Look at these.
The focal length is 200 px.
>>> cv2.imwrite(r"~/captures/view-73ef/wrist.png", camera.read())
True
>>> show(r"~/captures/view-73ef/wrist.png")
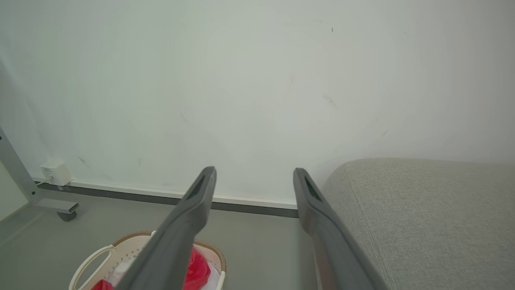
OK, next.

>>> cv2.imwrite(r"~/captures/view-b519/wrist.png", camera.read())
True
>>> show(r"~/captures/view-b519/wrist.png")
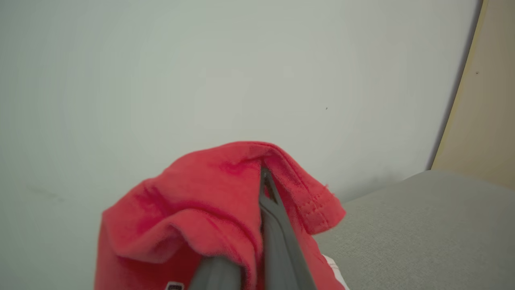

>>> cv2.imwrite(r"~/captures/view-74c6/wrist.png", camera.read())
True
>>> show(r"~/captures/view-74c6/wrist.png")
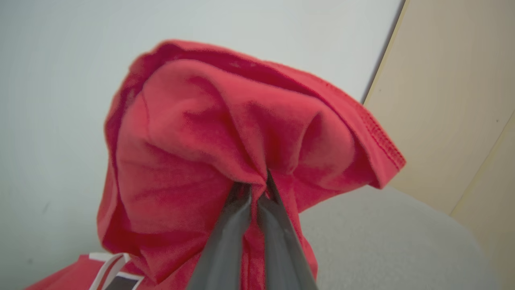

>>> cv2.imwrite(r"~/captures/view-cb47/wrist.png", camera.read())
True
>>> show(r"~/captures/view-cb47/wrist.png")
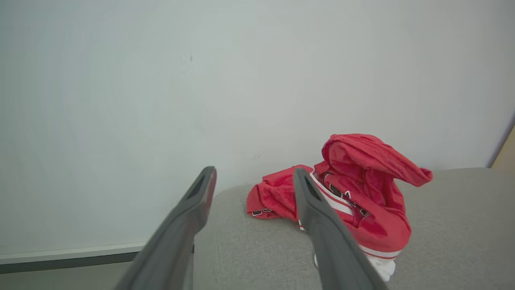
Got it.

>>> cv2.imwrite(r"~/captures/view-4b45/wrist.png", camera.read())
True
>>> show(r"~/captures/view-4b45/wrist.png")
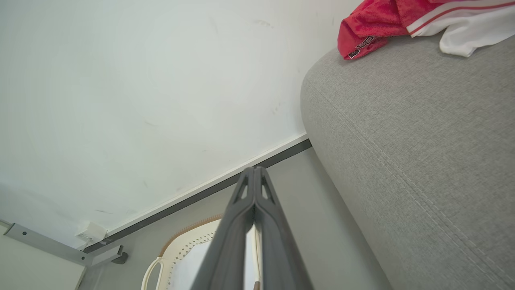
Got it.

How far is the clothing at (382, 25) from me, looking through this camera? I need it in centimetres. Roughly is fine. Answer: 26
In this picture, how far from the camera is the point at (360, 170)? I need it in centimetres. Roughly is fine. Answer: 24
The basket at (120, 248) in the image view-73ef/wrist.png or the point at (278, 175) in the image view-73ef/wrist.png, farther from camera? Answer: point at (278, 175) in the image view-73ef/wrist.png
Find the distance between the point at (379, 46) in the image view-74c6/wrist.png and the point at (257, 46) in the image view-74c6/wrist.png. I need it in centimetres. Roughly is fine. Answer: 63
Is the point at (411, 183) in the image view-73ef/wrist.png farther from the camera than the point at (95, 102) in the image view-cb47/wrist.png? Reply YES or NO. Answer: NO
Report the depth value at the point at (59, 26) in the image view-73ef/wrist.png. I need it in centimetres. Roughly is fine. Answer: 52
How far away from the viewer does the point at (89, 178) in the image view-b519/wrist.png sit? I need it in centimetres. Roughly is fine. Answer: 29
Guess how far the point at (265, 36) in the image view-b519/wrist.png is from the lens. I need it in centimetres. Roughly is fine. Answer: 34
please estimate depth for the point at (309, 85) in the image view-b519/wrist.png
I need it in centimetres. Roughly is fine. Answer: 42
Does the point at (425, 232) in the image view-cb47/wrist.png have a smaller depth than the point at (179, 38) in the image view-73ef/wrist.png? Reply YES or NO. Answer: YES
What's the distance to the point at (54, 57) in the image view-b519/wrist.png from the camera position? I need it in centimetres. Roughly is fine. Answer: 24
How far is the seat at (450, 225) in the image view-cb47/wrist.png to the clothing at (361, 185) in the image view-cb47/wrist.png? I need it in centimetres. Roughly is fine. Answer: 21
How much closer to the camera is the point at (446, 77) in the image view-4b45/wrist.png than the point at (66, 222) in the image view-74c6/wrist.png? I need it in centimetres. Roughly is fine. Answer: 10
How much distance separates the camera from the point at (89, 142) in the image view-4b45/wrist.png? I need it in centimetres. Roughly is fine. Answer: 62
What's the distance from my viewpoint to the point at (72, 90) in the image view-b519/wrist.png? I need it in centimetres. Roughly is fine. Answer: 26
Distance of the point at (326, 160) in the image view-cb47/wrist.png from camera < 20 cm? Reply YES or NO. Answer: NO
